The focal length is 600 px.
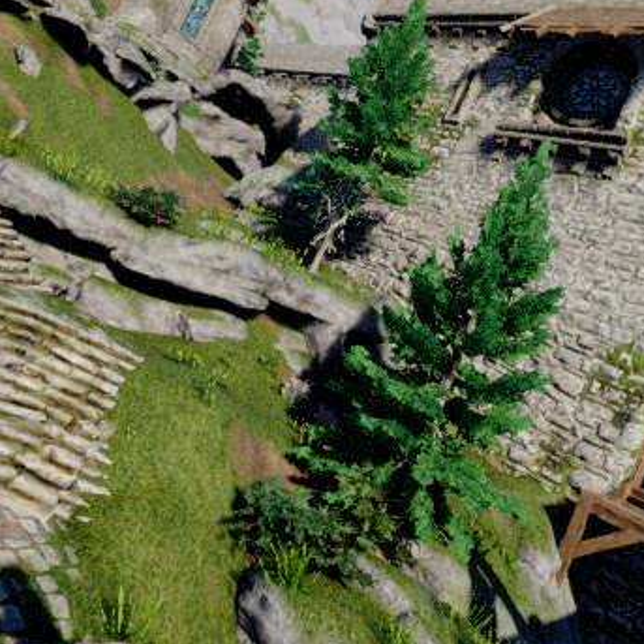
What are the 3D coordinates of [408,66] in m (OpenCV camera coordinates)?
(2.82, -8.55, 19.48)

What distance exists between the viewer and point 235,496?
10.1 meters

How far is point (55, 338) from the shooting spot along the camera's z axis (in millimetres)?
10785

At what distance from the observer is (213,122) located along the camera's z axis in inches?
1212

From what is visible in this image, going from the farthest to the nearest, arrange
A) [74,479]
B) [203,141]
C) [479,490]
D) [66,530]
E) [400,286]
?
1. [203,141]
2. [400,286]
3. [479,490]
4. [74,479]
5. [66,530]

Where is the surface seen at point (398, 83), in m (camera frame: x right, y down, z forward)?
(2.41, -7.69, 18.78)

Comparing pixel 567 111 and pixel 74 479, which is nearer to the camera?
pixel 74 479

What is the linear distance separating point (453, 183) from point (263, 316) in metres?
9.90

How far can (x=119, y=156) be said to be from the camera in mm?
20500

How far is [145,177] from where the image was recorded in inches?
839

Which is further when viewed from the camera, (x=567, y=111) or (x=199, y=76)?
(x=199, y=76)

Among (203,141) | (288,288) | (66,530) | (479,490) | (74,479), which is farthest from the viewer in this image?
(203,141)

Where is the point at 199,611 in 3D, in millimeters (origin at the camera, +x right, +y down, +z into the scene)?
(-1727, 3913, 8633)

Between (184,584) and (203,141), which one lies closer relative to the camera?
(184,584)

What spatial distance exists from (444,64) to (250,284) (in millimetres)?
14030

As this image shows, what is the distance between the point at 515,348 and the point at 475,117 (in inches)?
509

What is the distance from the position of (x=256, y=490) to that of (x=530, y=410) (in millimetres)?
10854

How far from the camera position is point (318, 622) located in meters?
8.45

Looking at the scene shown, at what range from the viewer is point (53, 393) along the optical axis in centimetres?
973

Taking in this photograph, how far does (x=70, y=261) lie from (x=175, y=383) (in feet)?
17.6

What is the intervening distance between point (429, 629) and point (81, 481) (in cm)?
540

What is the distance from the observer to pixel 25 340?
10398mm

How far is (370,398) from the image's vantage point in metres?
11.7
